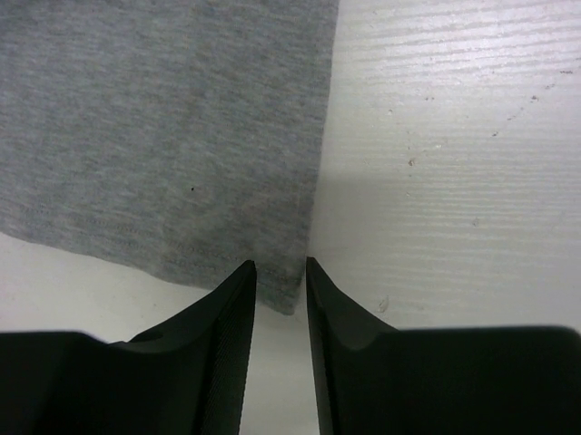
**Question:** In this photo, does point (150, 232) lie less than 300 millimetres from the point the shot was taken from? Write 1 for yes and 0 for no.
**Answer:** 1

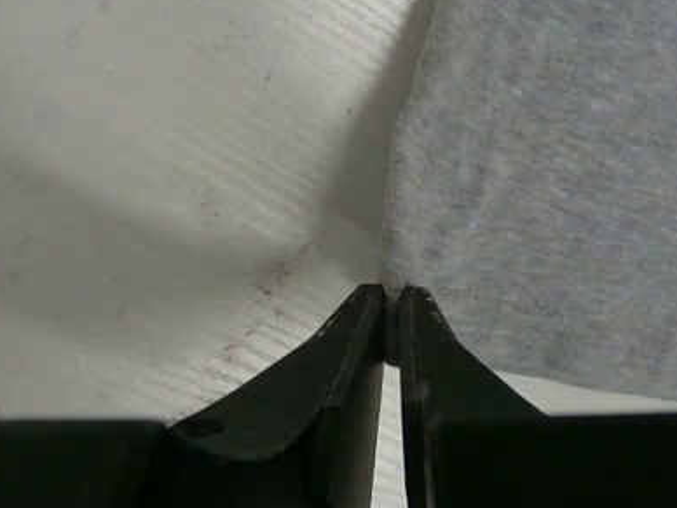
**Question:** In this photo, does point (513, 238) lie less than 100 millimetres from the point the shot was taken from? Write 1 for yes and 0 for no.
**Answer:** 0

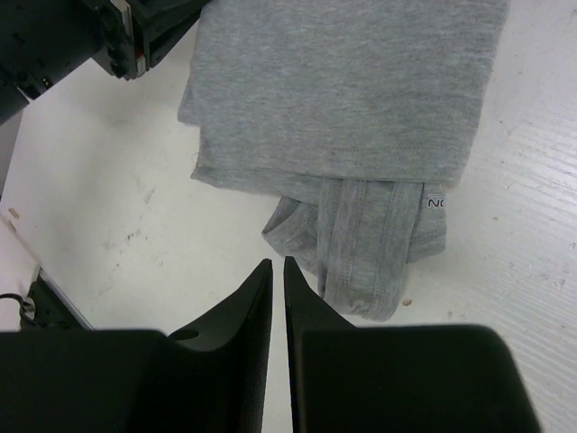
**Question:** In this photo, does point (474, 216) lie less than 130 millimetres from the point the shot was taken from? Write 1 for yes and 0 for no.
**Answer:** 0

